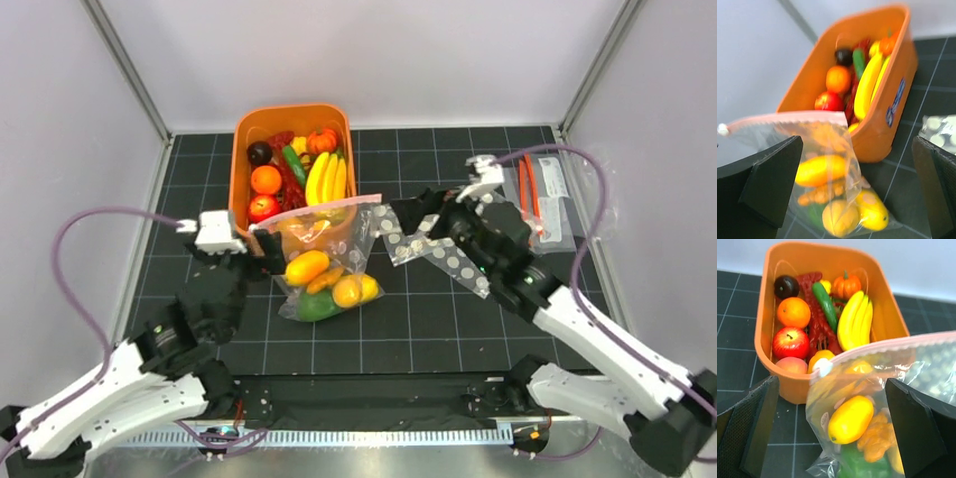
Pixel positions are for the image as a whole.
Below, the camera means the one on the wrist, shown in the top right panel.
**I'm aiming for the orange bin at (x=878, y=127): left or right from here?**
Right, no doubt.

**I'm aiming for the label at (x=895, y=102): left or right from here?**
Right, no doubt.

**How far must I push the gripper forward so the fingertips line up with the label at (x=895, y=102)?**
Approx. 217 millimeters.

